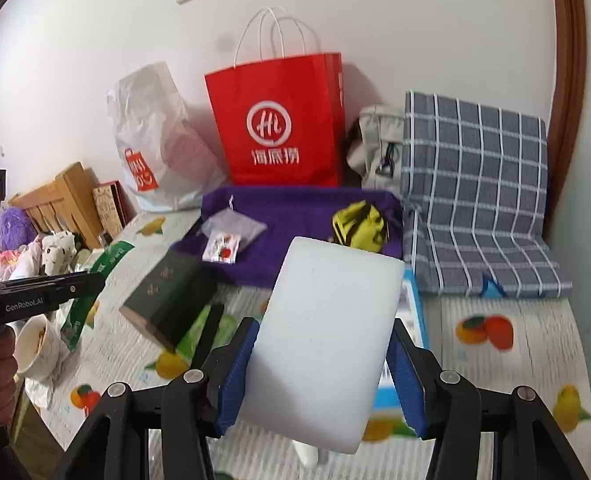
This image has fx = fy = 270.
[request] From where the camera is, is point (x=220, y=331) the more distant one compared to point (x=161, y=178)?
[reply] Nope.
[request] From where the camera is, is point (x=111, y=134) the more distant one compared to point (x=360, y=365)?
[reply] Yep.
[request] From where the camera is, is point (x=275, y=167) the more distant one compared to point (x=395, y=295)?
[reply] Yep.
